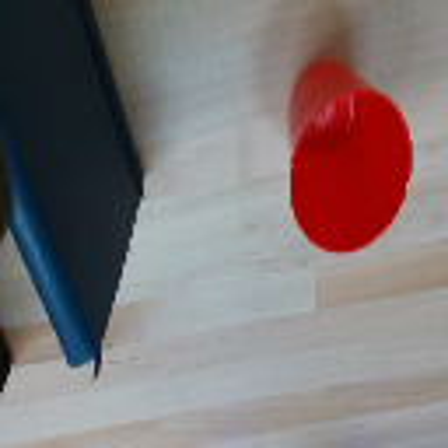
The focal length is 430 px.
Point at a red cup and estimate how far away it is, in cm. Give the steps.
Pixel: (351, 162)
Opposite edges: (292, 155), (411, 155)
Size in pixels = 411 - 292 = 119 px
Actual size ≈ 8.3 cm
Depth = focal length × actual size / size in pixels = 430 × 8.3 / 119 = 30.0 cm
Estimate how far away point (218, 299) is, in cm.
38.4
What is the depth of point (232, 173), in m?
0.340
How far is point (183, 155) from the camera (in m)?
0.334
